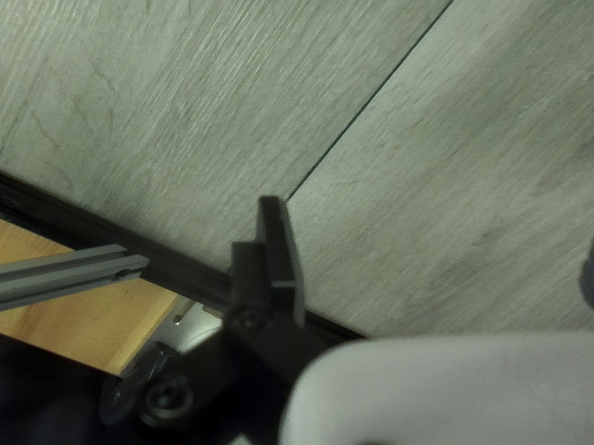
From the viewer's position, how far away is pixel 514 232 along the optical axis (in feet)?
1.329

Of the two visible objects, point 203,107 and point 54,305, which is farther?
point 54,305

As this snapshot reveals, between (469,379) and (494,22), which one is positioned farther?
(494,22)

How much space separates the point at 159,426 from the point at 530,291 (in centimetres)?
40.5

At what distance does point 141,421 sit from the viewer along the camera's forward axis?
93 millimetres

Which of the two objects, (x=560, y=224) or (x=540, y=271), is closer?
(x=560, y=224)

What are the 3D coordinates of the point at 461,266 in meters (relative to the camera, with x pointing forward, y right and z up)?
(0.420, 0.120, -0.033)

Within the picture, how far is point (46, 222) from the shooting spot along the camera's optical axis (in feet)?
1.098

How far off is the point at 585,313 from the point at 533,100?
209 millimetres

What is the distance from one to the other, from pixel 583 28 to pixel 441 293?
0.674 feet

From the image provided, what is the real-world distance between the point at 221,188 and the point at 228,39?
0.327ft

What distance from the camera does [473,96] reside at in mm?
336

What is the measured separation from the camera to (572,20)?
0.315m

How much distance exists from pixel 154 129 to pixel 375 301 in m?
0.220

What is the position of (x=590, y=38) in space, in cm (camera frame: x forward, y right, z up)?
(32.3, 16.2, 10.4)

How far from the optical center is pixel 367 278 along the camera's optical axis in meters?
0.417

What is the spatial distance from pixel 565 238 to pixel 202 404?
37.9cm

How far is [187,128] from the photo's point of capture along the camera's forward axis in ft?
1.070

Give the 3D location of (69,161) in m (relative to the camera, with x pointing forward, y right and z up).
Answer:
(0.330, -0.146, 0.039)

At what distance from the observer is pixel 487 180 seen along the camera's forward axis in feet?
1.230

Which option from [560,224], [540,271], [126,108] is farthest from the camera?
[540,271]

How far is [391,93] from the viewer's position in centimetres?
32.9

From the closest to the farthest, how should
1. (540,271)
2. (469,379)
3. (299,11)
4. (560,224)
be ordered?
1. (469,379)
2. (299,11)
3. (560,224)
4. (540,271)
